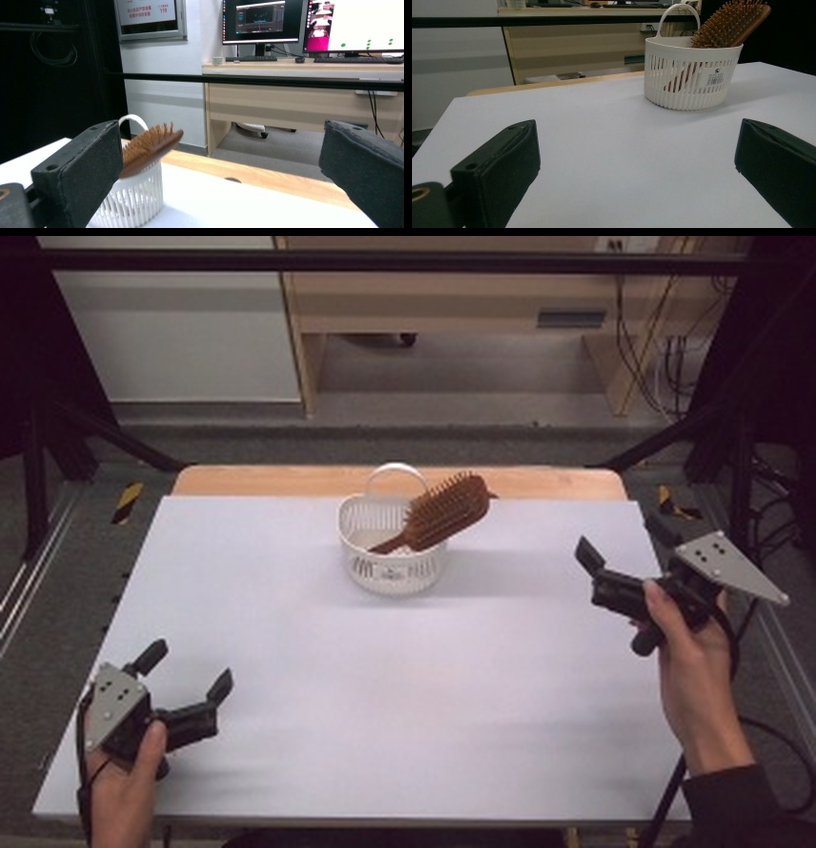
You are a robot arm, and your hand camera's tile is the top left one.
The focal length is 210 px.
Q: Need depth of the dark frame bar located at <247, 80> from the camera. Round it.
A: 107 centimeters
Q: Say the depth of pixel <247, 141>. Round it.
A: 190 centimeters
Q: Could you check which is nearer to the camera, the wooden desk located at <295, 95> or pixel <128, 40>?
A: the wooden desk located at <295, 95>
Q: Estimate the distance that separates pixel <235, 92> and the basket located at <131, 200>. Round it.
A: 123 centimeters
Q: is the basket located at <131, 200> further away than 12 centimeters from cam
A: yes
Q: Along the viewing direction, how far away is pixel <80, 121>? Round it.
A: 158 centimeters
